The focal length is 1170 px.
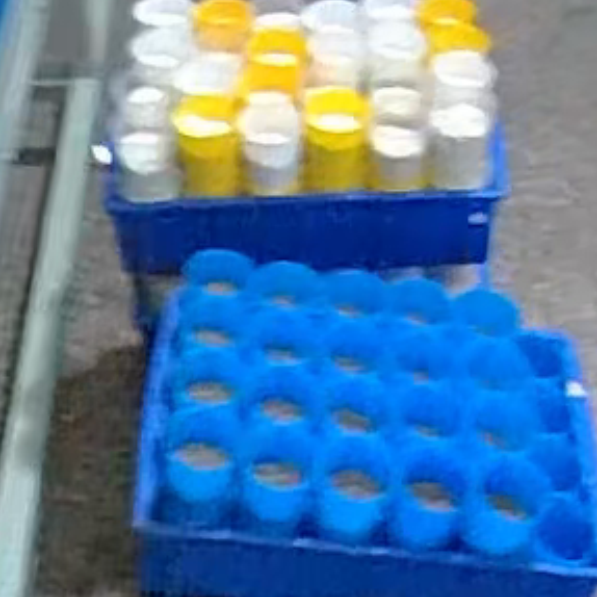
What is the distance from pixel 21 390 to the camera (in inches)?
52.07

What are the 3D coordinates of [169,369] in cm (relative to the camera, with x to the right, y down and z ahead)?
(-11.1, 5.9, 102.9)

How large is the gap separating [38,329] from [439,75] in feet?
1.820

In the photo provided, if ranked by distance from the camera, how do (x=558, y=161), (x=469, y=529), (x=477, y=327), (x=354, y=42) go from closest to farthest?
1. (x=469, y=529)
2. (x=477, y=327)
3. (x=354, y=42)
4. (x=558, y=161)

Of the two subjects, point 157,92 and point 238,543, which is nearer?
point 238,543

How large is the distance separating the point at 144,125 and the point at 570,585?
1.928ft

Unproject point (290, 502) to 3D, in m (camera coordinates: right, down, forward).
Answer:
(-0.007, 0.158, 0.959)

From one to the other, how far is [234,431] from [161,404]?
2.59 inches

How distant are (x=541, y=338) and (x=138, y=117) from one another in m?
0.456

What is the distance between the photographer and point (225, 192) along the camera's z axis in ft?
3.842

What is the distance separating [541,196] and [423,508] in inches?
38.20

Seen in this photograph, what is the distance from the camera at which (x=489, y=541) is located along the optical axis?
998mm

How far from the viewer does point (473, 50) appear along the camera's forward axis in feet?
4.125

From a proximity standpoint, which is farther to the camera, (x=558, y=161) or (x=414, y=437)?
(x=558, y=161)

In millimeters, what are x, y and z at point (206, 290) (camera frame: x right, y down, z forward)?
(-86, -9, 1110)

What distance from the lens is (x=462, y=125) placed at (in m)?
1.142

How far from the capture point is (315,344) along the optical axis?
1073mm

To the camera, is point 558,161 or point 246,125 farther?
point 558,161

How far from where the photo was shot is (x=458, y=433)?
1031 millimetres

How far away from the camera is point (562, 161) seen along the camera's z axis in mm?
1923

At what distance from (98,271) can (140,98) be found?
507 millimetres

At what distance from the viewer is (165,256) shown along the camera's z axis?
47.86 inches

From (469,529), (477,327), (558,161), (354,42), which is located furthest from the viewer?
(558,161)
